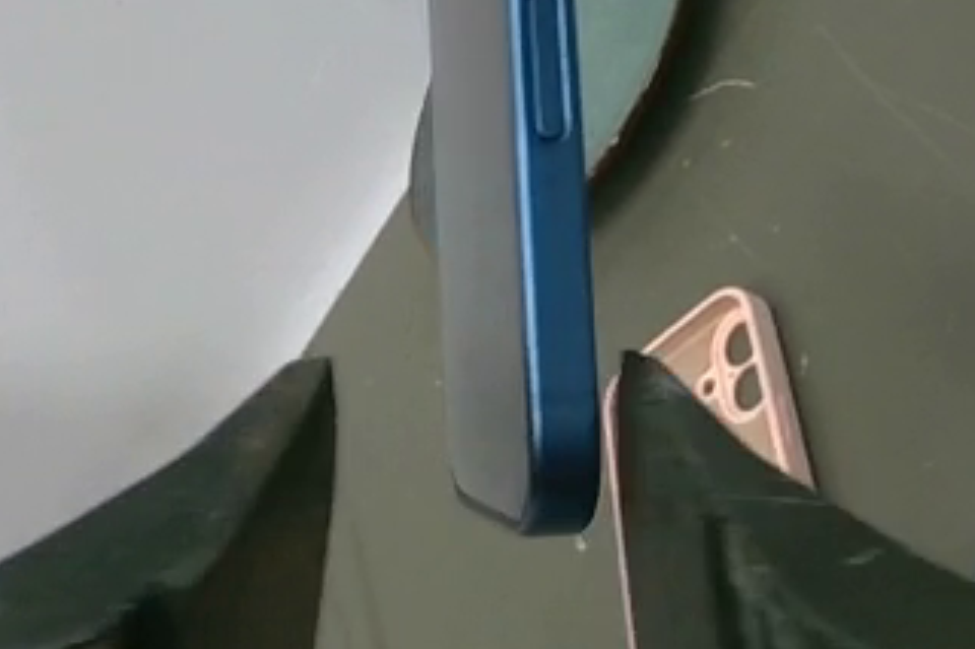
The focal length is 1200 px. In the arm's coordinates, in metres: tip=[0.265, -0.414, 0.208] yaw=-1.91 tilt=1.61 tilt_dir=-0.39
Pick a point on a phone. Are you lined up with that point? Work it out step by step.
Phone: at (513, 190)
Where the gripper would land if it went straight down: (471, 383)
Error right in the image ≈ 0.027 m
Error up in the image ≈ 0.003 m
Image right, in the arm's axes = (cos(yaw), sin(yaw)) = (cos(-1.91), sin(-1.91)) = (-0.333, -0.943)
Image up, in the arm's axes = (-sin(yaw), cos(yaw)) = (0.943, -0.333)
Move = error right · image right + error up · image up = 0.027 · (-0.333, -0.943) + 0.003 · (0.943, -0.333) = (-0.006, -0.026) m
Goal = tip + move = (0.265, -0.414) + (-0.006, -0.026) = (0.259, -0.440) m
Distance to move = √((-0.006)² + (-0.026)²) = 0.027 m
Lined up (within 0.02 m)? 0.027 ≥ 0.02, so no
